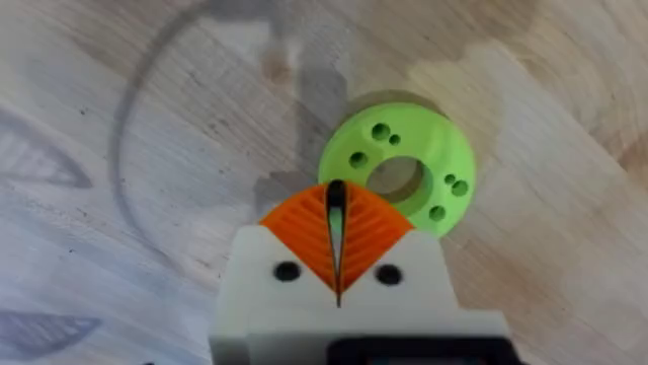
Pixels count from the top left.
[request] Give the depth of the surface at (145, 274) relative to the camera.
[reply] 23.5 cm
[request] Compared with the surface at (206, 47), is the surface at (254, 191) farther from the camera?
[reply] Yes
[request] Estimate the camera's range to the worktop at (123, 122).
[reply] 19.8 cm
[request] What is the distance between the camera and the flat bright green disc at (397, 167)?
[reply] 22.1 cm
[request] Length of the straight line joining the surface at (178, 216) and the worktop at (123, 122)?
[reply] 6.1 cm
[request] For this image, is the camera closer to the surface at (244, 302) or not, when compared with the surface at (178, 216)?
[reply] Yes
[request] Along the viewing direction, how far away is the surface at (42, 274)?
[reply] 22.9 cm
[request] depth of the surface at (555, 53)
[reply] 20.5 cm
